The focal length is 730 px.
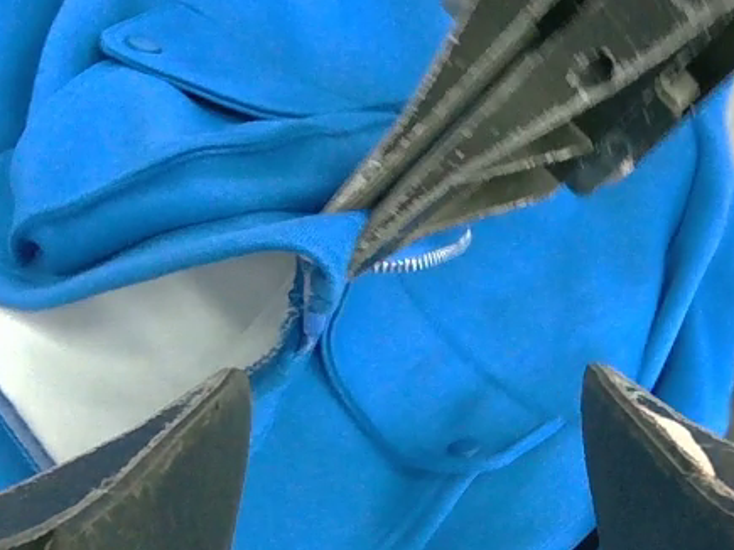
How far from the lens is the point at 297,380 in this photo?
0.34 meters

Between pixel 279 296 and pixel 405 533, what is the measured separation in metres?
0.13

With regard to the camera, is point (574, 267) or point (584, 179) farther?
point (574, 267)

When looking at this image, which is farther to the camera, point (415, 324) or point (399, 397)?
point (415, 324)

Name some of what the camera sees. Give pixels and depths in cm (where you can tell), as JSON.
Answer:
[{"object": "flap pocket", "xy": [439, 392], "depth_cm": 35.9}, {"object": "zipper", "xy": [424, 257]}]

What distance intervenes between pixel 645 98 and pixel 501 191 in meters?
0.05

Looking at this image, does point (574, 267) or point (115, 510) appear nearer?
point (115, 510)

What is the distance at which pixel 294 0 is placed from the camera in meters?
0.44

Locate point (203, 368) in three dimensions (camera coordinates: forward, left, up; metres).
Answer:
(0.339, 0.074, -0.043)

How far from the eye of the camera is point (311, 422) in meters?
0.34

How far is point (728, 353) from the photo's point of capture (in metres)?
0.42

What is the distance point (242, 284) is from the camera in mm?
365

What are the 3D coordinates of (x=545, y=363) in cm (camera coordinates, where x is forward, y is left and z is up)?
(37.2, -9.3, -4.6)

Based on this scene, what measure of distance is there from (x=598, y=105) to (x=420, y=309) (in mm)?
206

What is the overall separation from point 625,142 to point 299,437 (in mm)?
201

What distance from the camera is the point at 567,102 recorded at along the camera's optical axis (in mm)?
165

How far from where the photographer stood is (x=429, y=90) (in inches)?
6.90

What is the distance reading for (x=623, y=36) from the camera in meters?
0.16
